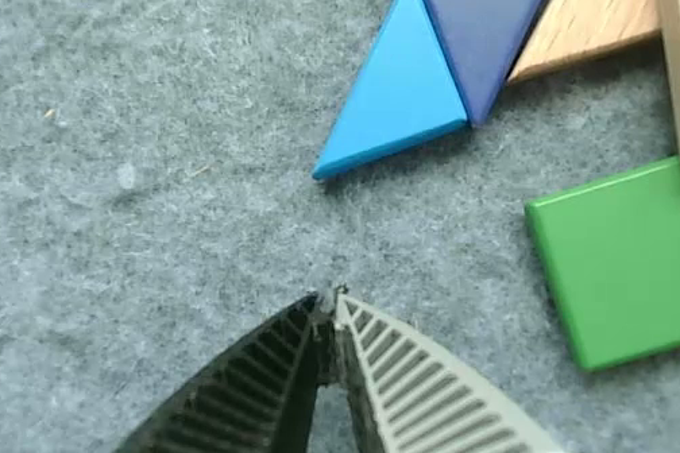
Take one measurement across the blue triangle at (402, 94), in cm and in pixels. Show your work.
Actual size ≈ 2.4 cm
Edges: (359, 74), (464, 124)
Size in the image = √((464 − 359)² + (124 − 74)²) = 116 px
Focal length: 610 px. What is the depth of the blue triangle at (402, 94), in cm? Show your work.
Depth = focal length × actual size ÷ size in the image = 610 × 2.4 ÷ 116 = 12.6 cm
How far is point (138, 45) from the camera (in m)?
0.14
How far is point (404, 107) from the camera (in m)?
0.12
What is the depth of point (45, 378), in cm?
13.9
